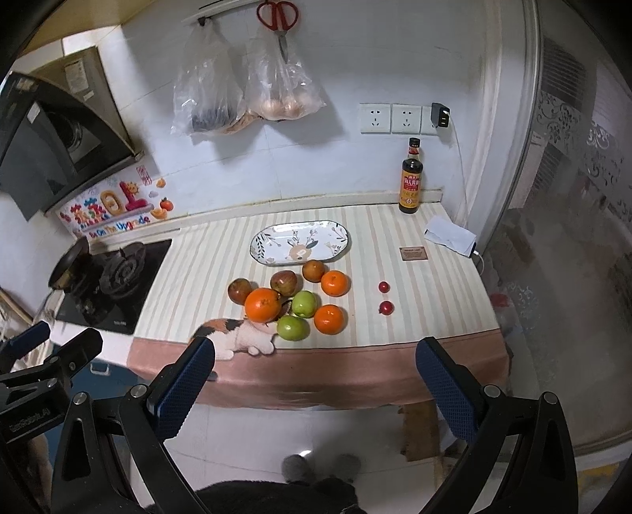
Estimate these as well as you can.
If the robot must leave behind whichever item appears nearer the bottom of the photo, which of the small brown card near x=409, y=252 or the sauce bottle near x=411, y=167 does it take?
Answer: the sauce bottle
Is the cloth near x=442, y=231 closer to the left or right edge of the photo?
Answer: right
If the sauce bottle near x=411, y=167 were knocked straight sideways toward the closer of the photo's left and right edges, which edge would it head for, right or left?
Answer: right
